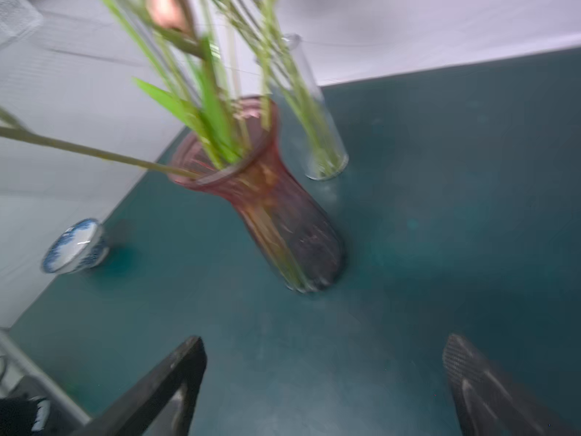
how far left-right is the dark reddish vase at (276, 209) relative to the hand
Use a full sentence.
The lateral move that lines the hand up with the dark reddish vase at (276, 209) is 4.3 cm left.
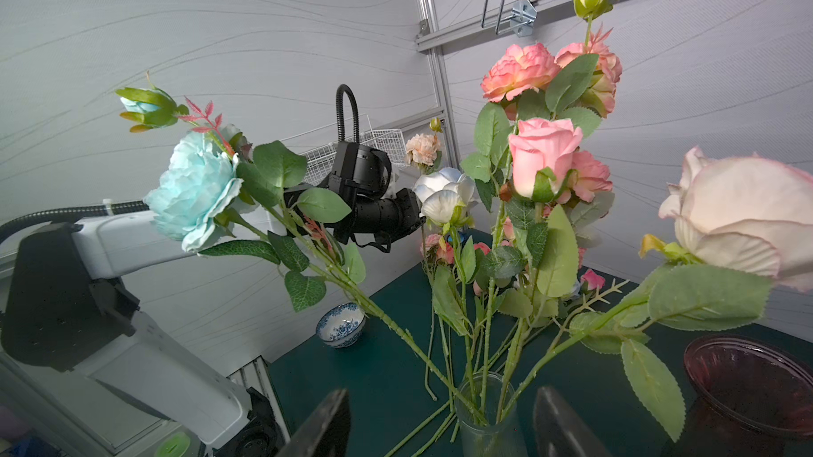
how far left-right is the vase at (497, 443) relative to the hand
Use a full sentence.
The lateral move that lines the hand up with the vase at (497, 443) is 6.2 cm right.
